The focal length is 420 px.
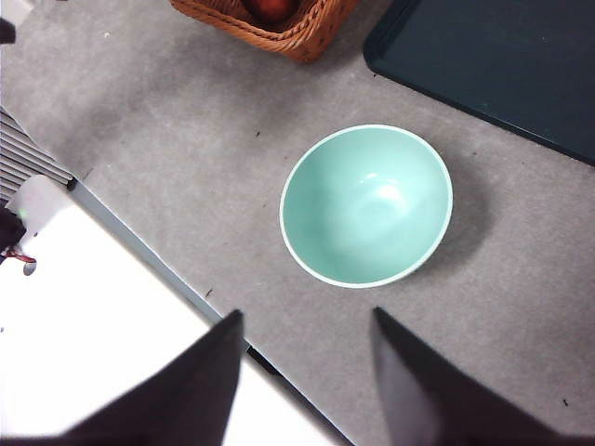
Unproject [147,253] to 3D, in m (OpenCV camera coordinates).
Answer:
(-0.154, 0.031, 0.411)

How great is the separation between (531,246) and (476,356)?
8.5 centimetres

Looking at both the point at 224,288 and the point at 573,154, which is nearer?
the point at 573,154

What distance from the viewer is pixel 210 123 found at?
43.5cm

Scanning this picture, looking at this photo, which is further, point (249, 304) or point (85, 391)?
point (85, 391)

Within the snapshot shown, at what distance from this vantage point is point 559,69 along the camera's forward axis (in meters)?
0.320

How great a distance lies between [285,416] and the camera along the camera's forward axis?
12.30 inches

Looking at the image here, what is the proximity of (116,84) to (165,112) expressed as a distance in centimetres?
9.8

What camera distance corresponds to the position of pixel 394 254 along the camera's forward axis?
1.039 feet

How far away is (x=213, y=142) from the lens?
0.425m

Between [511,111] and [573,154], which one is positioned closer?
[573,154]

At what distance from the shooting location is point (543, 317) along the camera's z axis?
275 mm

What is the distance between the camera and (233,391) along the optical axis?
0.362 ft

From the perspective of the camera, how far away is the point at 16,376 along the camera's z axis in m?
0.418

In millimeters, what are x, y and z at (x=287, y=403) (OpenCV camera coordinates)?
(-13, 136, 315)

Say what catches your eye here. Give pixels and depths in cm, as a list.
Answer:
- teal bowl (368,207): 34.0 cm

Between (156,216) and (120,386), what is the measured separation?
15.9cm

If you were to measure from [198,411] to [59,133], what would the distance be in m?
0.532
